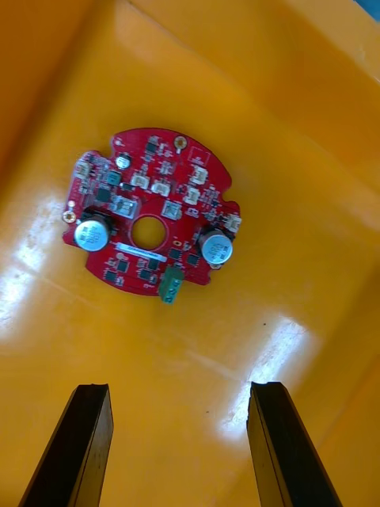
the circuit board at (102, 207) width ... 0.089 metres
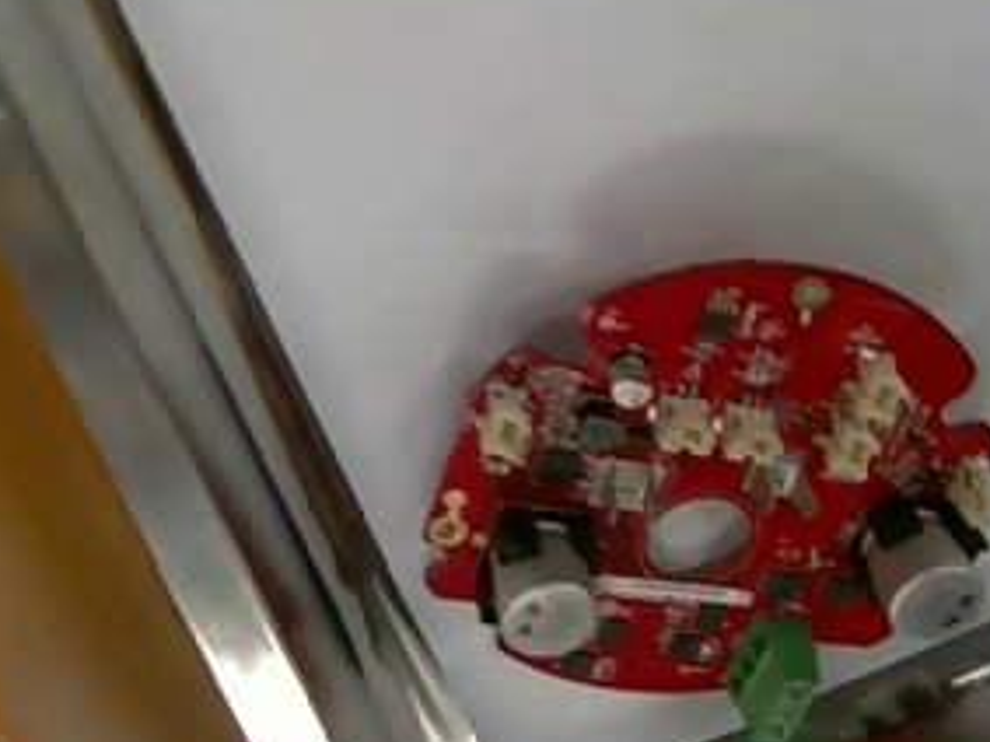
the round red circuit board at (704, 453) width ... 0.085 metres
